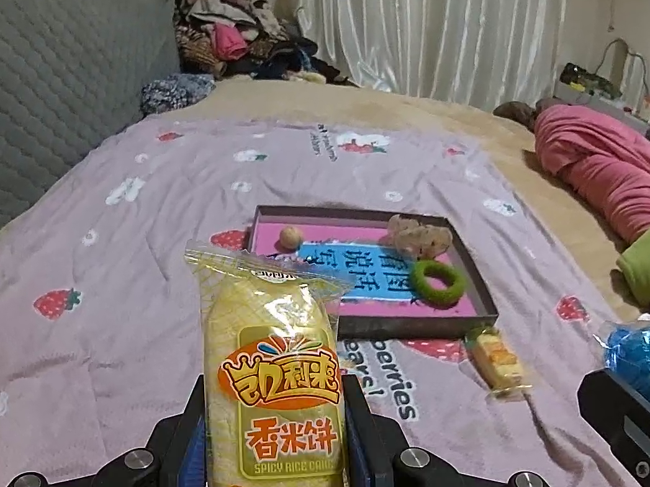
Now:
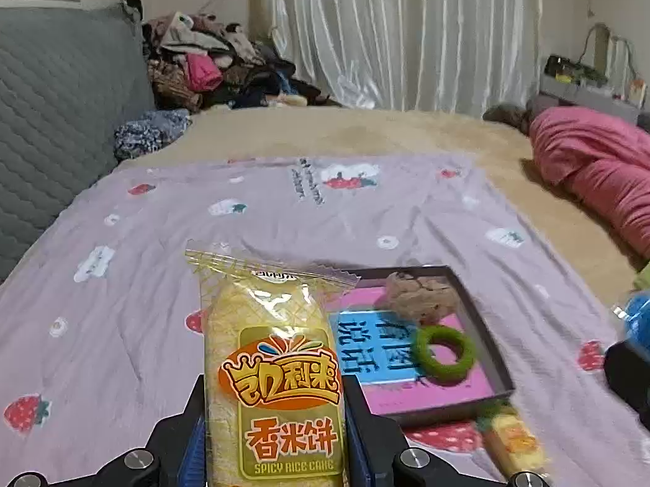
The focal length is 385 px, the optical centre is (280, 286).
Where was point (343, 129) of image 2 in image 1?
[359, 105]
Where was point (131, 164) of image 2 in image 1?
[157, 117]
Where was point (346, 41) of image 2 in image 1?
[369, 27]
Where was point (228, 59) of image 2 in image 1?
[254, 32]
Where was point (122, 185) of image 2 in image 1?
[151, 132]
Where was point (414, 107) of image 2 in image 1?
[429, 96]
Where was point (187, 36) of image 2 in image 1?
[216, 7]
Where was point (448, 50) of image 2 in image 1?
[467, 46]
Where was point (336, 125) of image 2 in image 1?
[353, 100]
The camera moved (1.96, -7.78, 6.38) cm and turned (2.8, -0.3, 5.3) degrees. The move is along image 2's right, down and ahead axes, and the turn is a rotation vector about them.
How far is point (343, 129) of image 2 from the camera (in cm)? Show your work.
In image 1: (359, 105)
Lens distortion: too large to triangulate
Depth ≈ 122.5 cm
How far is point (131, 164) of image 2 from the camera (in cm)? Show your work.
In image 1: (157, 117)
Lens distortion: too large to triangulate
Depth ≈ 108.2 cm
